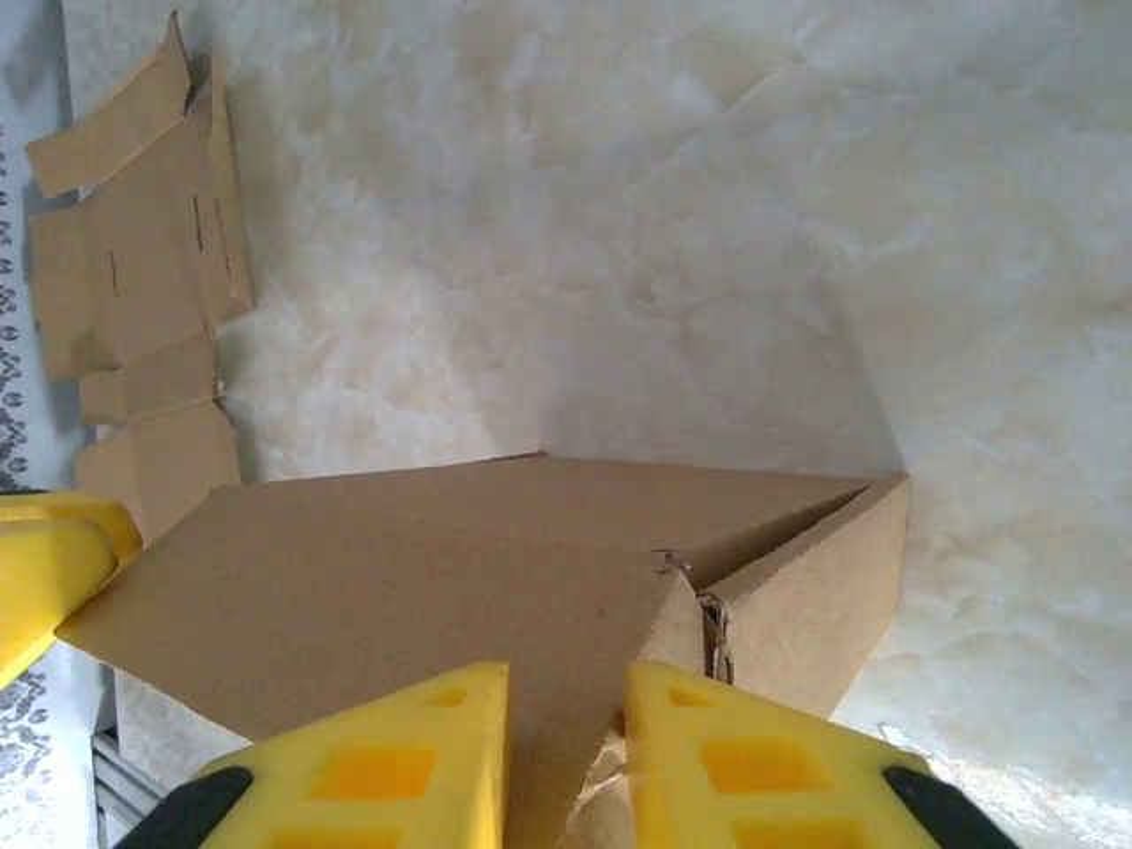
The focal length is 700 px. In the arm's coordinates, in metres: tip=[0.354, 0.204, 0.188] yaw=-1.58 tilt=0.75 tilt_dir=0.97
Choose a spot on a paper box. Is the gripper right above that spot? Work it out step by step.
Paper box: at (301, 600)
Spot straight below the gripper: (585, 686)
Offset right in the image ~ -0.071 m
Offset up in the image ~ -0.001 m
Image right, in the arm's axes = (cos(yaw), sin(yaw)) = (cos(-1.58), sin(-1.58)) = (-0.009, -1.000)
Image up, in the arm's axes = (-sin(yaw), cos(yaw)) = (1.000, -0.009)
Move = offset right * image right + offset up * image up = -0.071 * (-0.009, -1.000) + (-0.001) * (1.000, -0.009) = (0.000, 0.071) m
Target = tip + move = (0.354, 0.204) + (0.000, 0.071) = (0.354, 0.275) m
Distance to move = sqrt(0.000**2 + 0.071**2) = 0.071 m
Lined up (within 0.02 m)? 0.071 >= 0.02, so no
